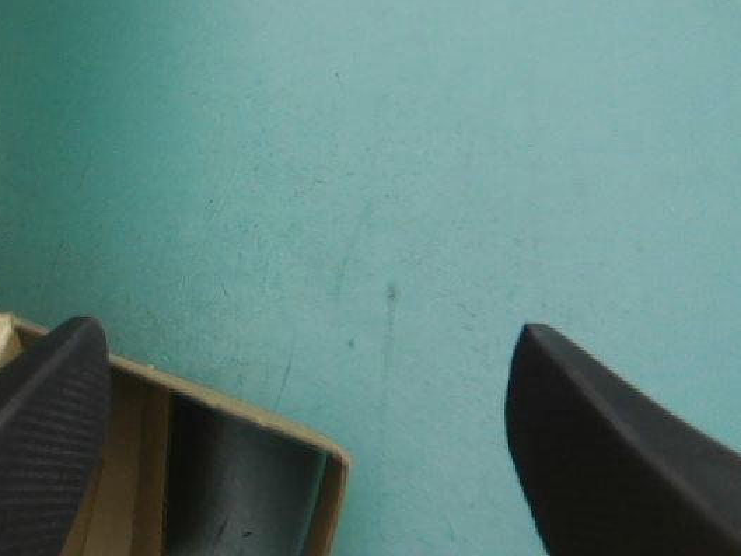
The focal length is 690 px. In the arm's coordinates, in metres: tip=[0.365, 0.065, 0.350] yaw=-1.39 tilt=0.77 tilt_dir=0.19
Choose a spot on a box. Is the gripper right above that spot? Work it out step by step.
Box: pixel (202, 472)
Spot straight below the gripper: (302, 447)
Gap right in the picture ~ -0.051 m
Gap up in the picture ~ -0.013 m
Picture right, in the arm's axes = (cos(yaw), sin(yaw)) = (cos(-1.39), sin(-1.39)) = (0.180, -0.984)
Picture up, in the arm's axes = (-sin(yaw), cos(yaw)) = (0.984, 0.180)
Move = gap right * picture right + gap up * picture up = -0.051 * (0.180, -0.984) + (-0.013) * (0.984, 0.180) = (-0.022, 0.048) m
Goal = tip + move = (0.365, 0.065) + (-0.022, 0.048) = (0.343, 0.113) m
Length of the move = sqrt((-0.022)**2 + 0.048**2) = 0.053 m
Lined up (within 0.02 m)? 0.053 >= 0.02, so no
